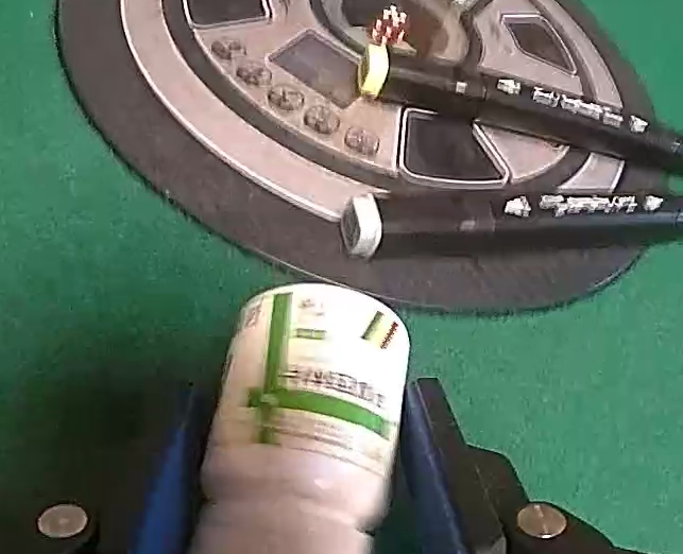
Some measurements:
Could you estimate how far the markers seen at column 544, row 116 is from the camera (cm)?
19.3 centimeters.
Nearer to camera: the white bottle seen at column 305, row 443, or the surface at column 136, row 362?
The white bottle seen at column 305, row 443.
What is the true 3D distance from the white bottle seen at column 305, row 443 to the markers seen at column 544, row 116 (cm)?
14.1 centimeters.
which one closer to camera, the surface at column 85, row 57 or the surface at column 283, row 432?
The surface at column 283, row 432.
